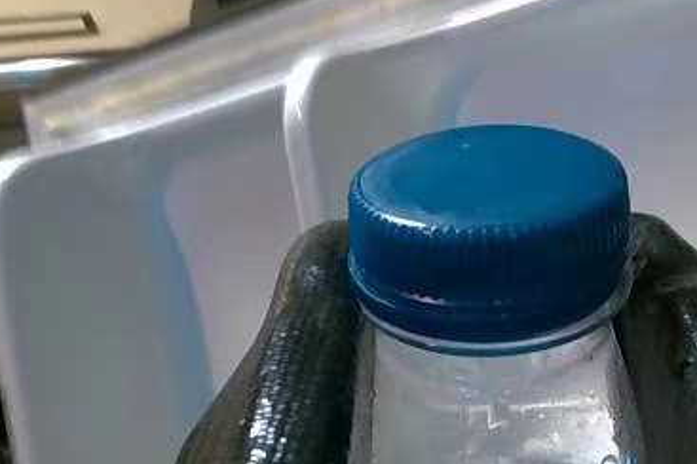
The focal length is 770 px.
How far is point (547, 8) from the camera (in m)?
0.253
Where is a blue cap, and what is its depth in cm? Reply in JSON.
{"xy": [487, 231], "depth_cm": 6.6}
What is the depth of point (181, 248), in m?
0.312
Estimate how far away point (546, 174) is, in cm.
7.5
